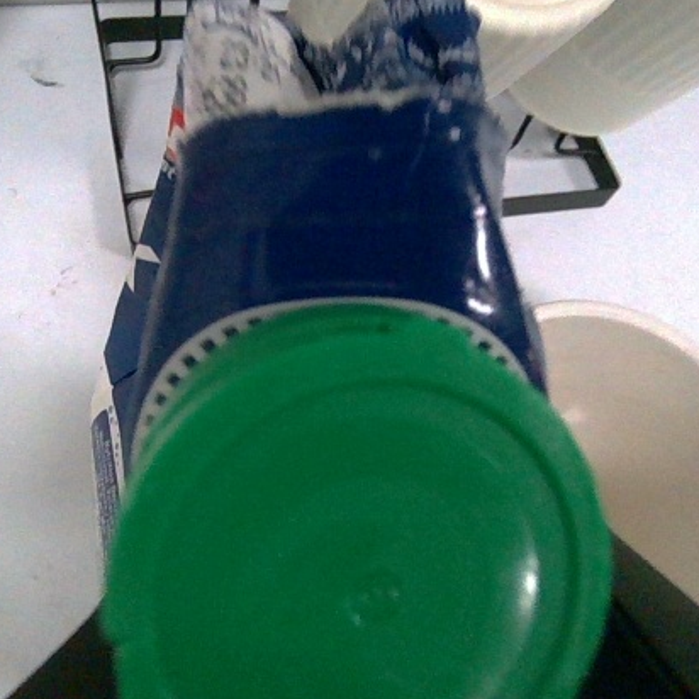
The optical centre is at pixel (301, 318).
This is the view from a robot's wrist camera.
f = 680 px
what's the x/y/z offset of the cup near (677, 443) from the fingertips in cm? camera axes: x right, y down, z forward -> 10.6, 1.7, 10.5
